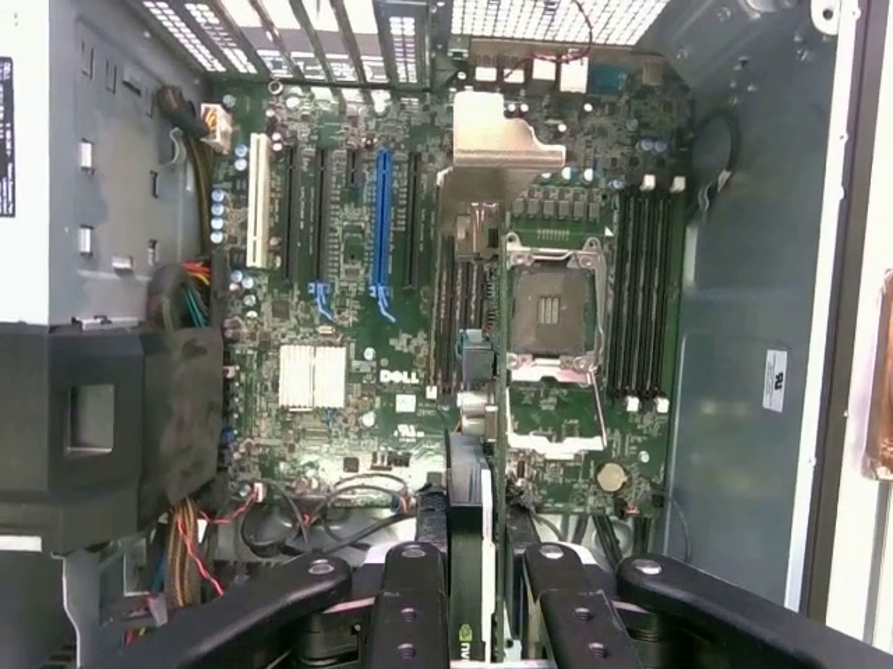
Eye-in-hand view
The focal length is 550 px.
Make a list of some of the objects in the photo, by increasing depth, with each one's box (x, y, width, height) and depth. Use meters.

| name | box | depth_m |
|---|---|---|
| multicolored wire bundle | [183, 262, 28, 66] | 0.338 |
| black cable | [689, 107, 52, 105] | 0.349 |
| green motherboard | [215, 71, 476, 441] | 0.373 |
| metal CPU socket | [511, 265, 82, 92] | 0.375 |
| black cable | [239, 505, 61, 53] | 0.380 |
| black cable | [571, 514, 18, 31] | 0.397 |
| black cable | [632, 516, 20, 39] | 0.399 |
| black cable | [592, 514, 30, 56] | 0.403 |

